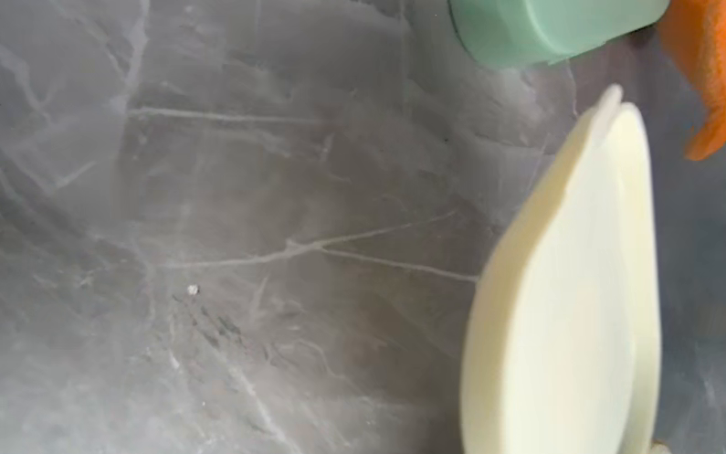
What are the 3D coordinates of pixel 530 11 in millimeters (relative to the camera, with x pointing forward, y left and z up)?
(218, -52, 66)

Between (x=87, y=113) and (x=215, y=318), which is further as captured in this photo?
(x=215, y=318)

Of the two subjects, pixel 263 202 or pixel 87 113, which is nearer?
pixel 87 113

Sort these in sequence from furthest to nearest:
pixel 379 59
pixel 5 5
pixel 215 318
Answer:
pixel 379 59 → pixel 215 318 → pixel 5 5

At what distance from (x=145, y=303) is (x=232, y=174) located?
0.042 m

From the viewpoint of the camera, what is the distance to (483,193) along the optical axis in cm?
24.8

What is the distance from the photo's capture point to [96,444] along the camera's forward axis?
144mm

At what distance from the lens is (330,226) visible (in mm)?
196

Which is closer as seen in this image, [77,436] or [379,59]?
[77,436]

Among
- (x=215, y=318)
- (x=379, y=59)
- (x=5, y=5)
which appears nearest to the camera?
(x=5, y=5)

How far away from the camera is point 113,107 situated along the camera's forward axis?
146 mm

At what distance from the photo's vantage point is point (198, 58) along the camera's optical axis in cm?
16.3

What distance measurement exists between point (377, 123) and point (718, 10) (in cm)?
14.7

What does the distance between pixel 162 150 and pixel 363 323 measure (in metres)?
0.087

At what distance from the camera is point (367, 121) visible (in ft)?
0.678

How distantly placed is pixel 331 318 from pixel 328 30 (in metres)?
0.085

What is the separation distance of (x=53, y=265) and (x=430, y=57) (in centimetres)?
14.7

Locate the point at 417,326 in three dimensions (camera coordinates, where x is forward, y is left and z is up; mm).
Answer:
(224, -17, -33)

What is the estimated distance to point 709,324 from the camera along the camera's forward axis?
0.390m

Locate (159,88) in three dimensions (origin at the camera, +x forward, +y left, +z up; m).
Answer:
(0.155, 0.054, 0.034)

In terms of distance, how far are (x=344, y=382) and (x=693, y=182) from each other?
0.842 feet

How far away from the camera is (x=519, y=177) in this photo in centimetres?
26.4

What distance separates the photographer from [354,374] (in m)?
0.204
